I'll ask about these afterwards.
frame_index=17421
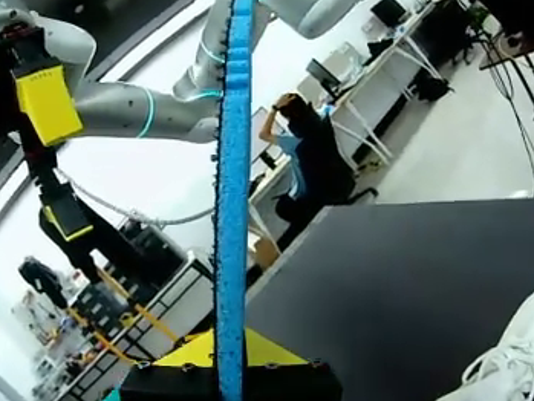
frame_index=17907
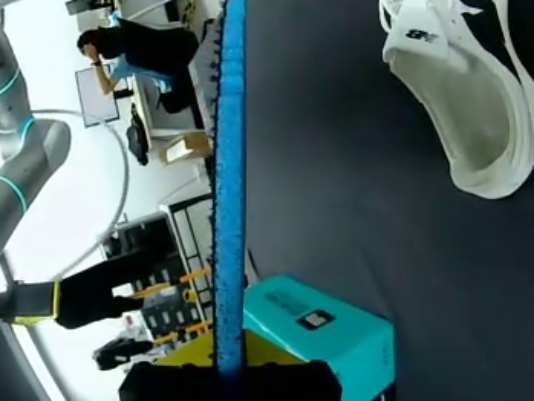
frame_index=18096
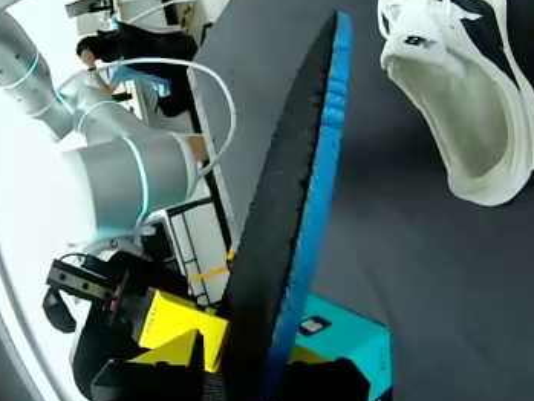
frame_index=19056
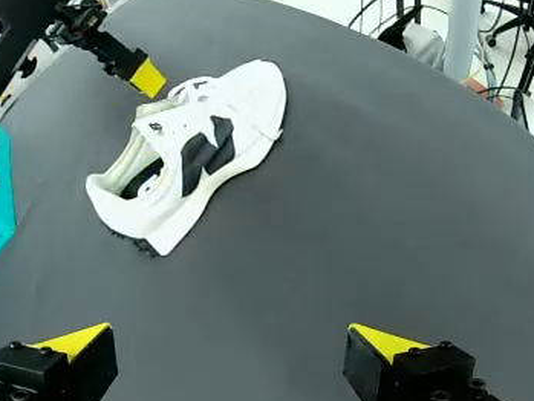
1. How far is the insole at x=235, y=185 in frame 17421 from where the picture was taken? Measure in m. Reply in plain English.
The camera is 0.06 meters from the insole at x=235, y=185 in frame 17421.
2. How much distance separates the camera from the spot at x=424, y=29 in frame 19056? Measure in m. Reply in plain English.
Somewhere near 1.03 meters.
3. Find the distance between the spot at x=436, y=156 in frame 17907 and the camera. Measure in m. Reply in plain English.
Maybe 0.34 meters.
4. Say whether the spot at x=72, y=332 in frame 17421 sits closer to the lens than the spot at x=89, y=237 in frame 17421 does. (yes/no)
No.
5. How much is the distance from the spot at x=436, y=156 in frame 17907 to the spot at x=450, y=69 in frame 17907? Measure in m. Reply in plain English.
Straight line: 0.15 meters.
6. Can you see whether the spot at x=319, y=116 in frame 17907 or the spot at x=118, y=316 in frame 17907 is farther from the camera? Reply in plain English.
The spot at x=118, y=316 in frame 17907 is farther.
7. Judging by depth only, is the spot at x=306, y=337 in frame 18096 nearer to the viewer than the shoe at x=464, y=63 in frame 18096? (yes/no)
No.
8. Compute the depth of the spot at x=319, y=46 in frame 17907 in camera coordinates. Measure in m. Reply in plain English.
Looks like 0.45 meters.
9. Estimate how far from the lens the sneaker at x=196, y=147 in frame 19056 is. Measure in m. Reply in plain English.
Somewhere near 0.33 meters.
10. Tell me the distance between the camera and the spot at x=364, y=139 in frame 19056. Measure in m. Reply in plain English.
It's about 0.37 meters away.
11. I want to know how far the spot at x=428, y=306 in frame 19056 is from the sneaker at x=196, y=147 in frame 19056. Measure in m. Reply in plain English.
It's about 0.28 meters.
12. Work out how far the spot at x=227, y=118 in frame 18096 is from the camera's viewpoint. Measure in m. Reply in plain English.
0.84 meters or so.
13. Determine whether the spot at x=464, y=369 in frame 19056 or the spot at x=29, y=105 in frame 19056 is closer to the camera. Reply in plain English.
The spot at x=464, y=369 in frame 19056 is nearer the lens.
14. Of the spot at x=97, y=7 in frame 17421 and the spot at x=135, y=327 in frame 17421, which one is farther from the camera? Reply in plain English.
It would be the spot at x=135, y=327 in frame 17421.
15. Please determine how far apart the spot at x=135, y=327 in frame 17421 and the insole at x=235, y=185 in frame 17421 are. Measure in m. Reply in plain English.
roughly 3.58 meters
